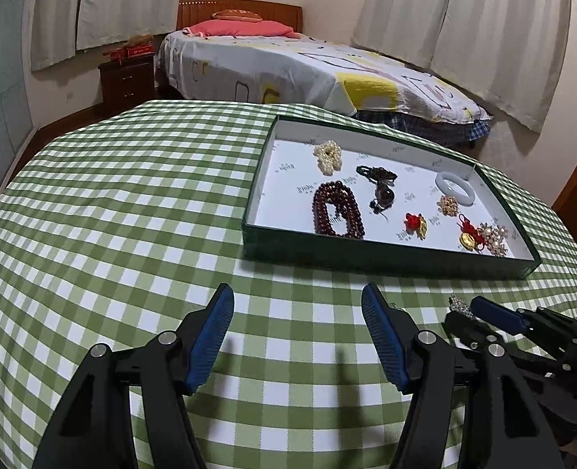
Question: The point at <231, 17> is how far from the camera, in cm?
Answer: around 145.3 cm

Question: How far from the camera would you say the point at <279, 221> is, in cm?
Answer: around 21.9 cm

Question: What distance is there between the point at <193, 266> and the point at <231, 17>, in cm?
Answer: around 224.7 cm

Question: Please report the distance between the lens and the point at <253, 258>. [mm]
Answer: around 188 mm

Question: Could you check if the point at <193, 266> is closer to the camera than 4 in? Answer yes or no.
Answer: no

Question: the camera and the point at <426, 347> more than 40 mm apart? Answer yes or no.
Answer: yes

